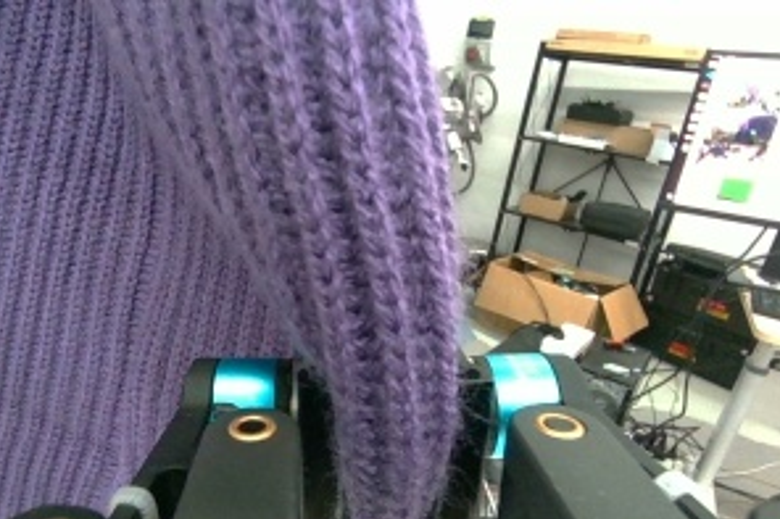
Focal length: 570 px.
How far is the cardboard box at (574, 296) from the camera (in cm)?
239.7
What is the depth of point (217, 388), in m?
0.09
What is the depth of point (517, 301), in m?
2.48
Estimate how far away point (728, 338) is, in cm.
229.9
